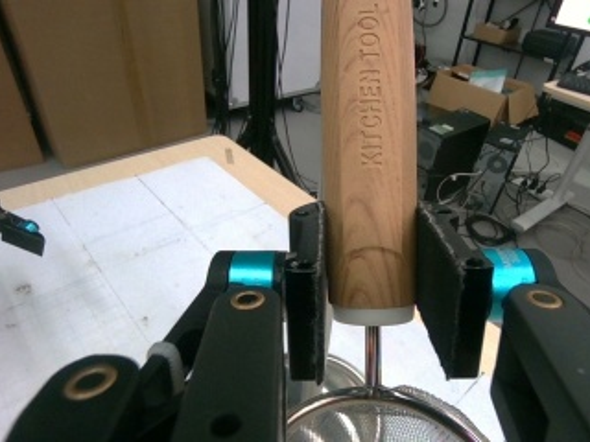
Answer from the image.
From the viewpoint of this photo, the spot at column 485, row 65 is 2.972 m away.
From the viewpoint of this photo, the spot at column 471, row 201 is 1.735 m away.
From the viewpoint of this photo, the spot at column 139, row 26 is 1.765 m away.
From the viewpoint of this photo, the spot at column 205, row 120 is 2.191 m away.
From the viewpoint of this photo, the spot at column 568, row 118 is 2.346 m away.
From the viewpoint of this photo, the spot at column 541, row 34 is 2.476 m away.
